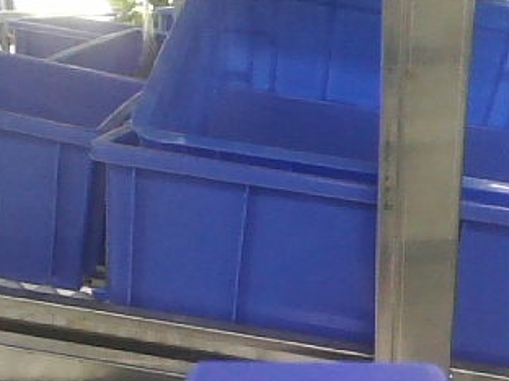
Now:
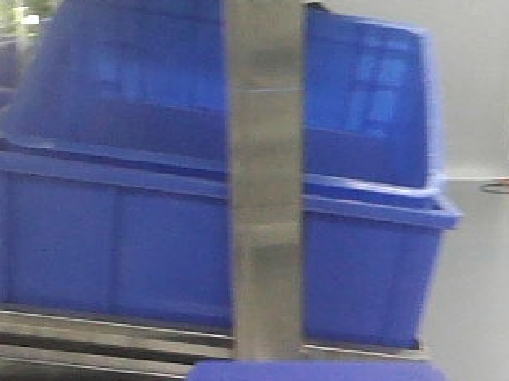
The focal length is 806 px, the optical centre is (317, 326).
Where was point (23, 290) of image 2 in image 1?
[148, 294]
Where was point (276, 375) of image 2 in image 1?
moved
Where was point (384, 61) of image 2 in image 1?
out of view
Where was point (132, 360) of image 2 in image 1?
hidden
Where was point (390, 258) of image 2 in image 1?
out of view
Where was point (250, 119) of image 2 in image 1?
[407, 115]
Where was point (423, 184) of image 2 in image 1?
out of view
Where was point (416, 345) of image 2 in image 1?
out of view
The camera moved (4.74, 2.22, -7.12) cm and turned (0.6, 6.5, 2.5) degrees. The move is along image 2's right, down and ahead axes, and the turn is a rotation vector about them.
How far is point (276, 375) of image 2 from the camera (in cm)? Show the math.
Match in image 1: it moved, so can't triangulate
Depth by eye ≈ 11.5 cm
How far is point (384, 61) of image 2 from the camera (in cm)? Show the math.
Match in image 1: out of view, so can't triangulate
Depth by eye ≈ 100.3 cm
